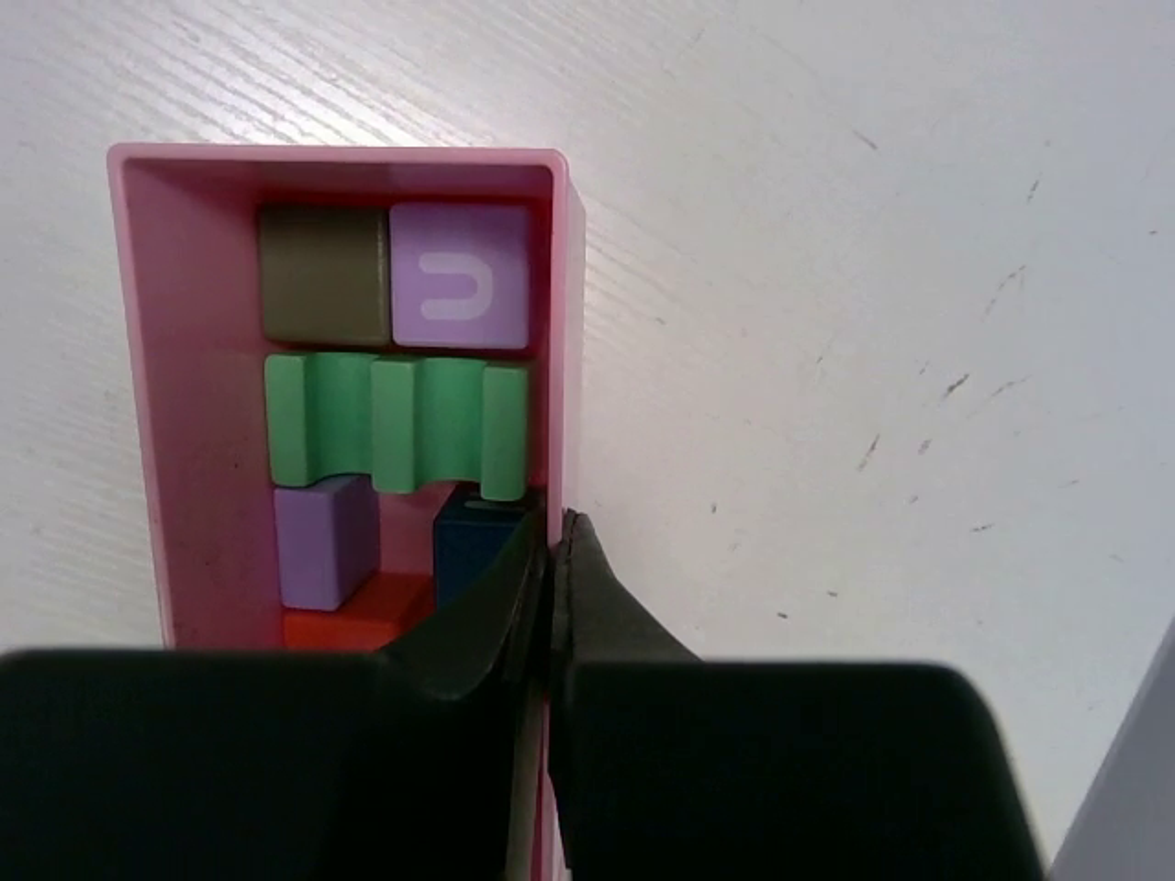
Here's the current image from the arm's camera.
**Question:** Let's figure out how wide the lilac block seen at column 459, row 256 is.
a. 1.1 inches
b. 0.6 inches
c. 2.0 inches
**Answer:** a

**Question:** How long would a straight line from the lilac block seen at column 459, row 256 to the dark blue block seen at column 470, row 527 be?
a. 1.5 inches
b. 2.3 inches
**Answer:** b

